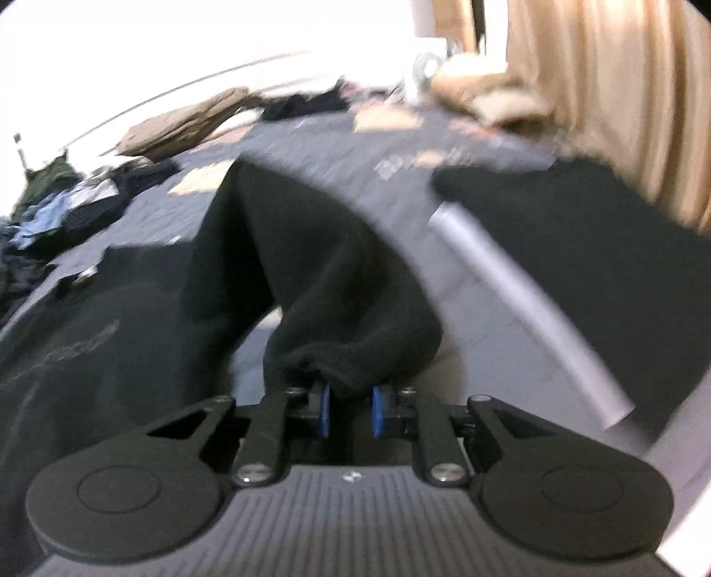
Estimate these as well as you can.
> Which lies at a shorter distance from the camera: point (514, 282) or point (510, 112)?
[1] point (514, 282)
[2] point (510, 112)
[1]
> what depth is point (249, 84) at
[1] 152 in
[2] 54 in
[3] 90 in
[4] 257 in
[2]
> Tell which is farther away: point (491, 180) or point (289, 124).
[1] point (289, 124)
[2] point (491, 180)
[1]
